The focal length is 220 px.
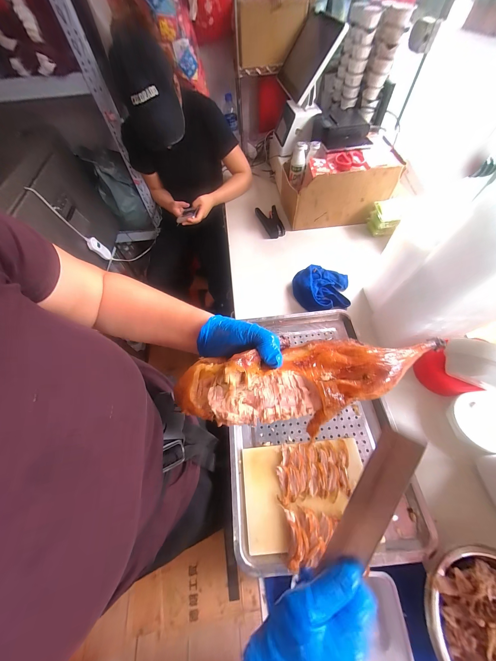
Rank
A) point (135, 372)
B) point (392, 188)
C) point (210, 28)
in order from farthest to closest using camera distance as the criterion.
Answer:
1. point (210, 28)
2. point (392, 188)
3. point (135, 372)

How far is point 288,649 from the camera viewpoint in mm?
188

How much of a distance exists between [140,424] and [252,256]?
0.75m

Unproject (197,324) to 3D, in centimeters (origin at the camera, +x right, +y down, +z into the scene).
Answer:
(-6.9, -0.8, 29.7)

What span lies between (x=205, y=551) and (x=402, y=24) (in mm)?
1919

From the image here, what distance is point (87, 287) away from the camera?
280 mm

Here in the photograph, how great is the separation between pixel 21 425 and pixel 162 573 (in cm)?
125.7

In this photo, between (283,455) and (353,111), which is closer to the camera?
(283,455)

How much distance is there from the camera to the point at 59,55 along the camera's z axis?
72.7cm

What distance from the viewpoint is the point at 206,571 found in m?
0.93

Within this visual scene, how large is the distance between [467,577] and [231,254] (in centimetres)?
94.5

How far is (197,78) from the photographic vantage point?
87.0 cm

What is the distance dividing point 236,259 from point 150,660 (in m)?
1.52

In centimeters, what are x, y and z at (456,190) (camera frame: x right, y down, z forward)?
(63.2, -42.6, 67.0)

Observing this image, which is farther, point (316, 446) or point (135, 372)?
point (316, 446)

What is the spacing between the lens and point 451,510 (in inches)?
16.22

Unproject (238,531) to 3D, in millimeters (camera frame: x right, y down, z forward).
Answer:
(-17, 353, 388)

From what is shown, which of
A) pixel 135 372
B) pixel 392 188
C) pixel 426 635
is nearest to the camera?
pixel 135 372

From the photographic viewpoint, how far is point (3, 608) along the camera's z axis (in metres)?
0.11

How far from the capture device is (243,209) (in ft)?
3.15

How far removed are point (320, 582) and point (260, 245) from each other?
84.1 cm

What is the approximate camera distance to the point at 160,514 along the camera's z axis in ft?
0.92

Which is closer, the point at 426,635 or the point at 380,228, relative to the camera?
the point at 426,635
